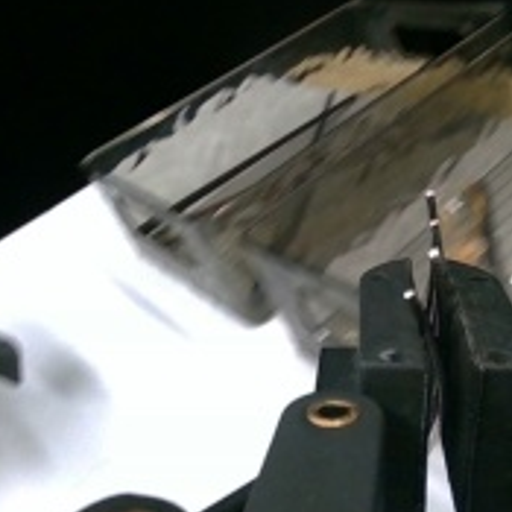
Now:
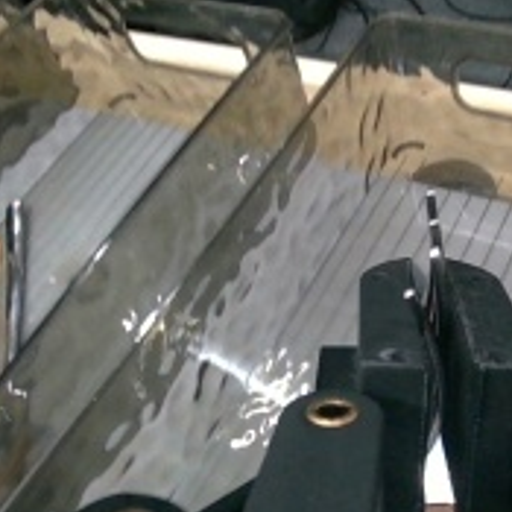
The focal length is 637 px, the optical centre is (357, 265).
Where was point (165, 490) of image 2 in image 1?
out of view
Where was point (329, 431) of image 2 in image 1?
on the gripper
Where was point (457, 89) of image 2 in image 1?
out of view
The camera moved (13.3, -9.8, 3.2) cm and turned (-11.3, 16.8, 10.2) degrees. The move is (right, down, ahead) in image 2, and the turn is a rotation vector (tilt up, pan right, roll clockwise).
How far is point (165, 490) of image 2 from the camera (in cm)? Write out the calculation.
Same point in image 1: out of view, so can't triangulate
Estimated depth ≈ 23.9 cm
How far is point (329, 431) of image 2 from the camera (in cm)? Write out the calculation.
Same point in image 1: it moves with the camera, so can't triangulate
Estimated depth ≈ 6.6 cm
